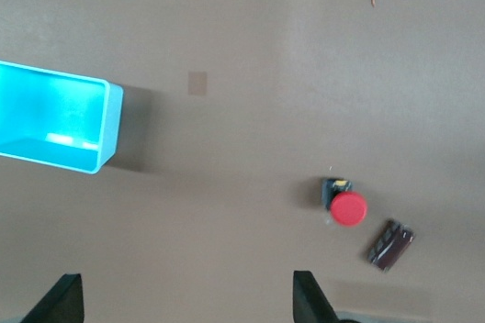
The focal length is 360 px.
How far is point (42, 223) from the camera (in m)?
0.498
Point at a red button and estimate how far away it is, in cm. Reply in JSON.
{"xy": [349, 206], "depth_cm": 38.1}
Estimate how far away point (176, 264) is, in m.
0.491
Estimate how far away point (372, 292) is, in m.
0.474
